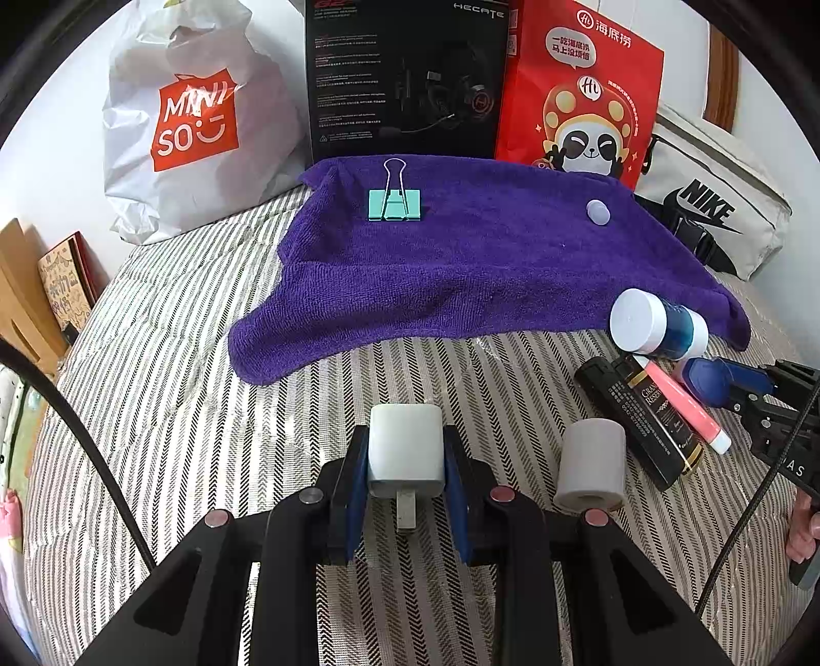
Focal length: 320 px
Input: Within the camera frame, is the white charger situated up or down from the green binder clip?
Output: Down.
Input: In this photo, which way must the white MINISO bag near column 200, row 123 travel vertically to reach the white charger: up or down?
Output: Down.
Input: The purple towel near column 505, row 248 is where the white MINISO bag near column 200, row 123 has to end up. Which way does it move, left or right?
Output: Right.
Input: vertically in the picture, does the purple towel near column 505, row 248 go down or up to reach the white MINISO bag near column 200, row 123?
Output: Up.
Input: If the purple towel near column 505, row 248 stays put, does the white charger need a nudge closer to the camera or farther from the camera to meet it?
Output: Farther.
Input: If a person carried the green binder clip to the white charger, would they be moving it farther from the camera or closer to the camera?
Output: Closer.
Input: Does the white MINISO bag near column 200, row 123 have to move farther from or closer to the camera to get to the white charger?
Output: Closer.
